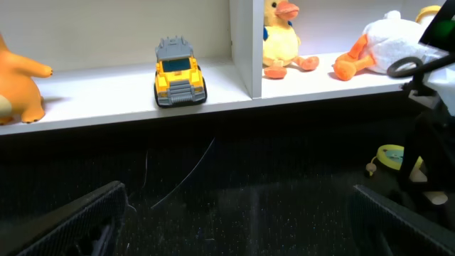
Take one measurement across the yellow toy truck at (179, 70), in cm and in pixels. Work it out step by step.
True span ~ 5.4 cm
Edge pixels: (155, 74), (200, 68)
Span in the image = sqrt((200 - 155)**2 + (74 - 68)**2) = 45 px
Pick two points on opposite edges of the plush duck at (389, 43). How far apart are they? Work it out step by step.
True span ~ 6.3 cm
Edge pixels: (379, 20), (396, 60)
Span in the image = sqrt((396 - 379)**2 + (60 - 20)**2) = 43 px
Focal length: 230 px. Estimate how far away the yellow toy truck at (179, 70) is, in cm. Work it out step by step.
Distance = focal length * true span / span in the image = 230 * 5.4 / 45 = 27.6 cm
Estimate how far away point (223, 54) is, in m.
0.450
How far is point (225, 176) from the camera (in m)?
0.322
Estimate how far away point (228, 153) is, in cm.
36.2
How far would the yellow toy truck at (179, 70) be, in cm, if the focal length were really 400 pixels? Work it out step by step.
Distance = focal length * true span / span in the image = 400 * 5.4 / 45 = 48.0 cm
